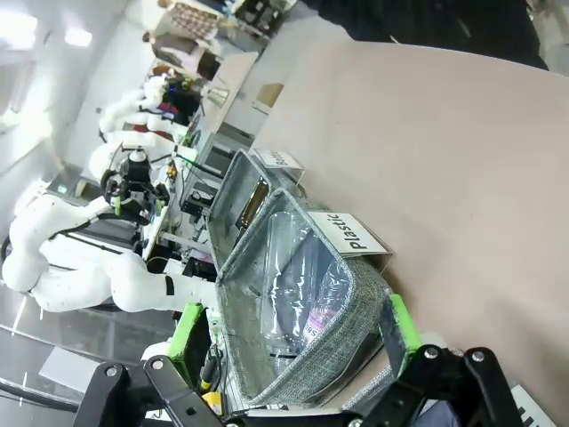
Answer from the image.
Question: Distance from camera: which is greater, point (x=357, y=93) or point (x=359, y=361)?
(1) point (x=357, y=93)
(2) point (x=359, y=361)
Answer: 1

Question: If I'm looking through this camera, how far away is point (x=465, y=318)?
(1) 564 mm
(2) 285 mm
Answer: 2

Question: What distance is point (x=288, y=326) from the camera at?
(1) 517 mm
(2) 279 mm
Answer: 1

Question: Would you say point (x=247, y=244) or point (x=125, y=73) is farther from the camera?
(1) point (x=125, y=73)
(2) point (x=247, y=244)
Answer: 1

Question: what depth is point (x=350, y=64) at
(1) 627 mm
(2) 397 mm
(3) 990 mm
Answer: 1

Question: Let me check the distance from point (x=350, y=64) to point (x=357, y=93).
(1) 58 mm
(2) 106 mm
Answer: 2

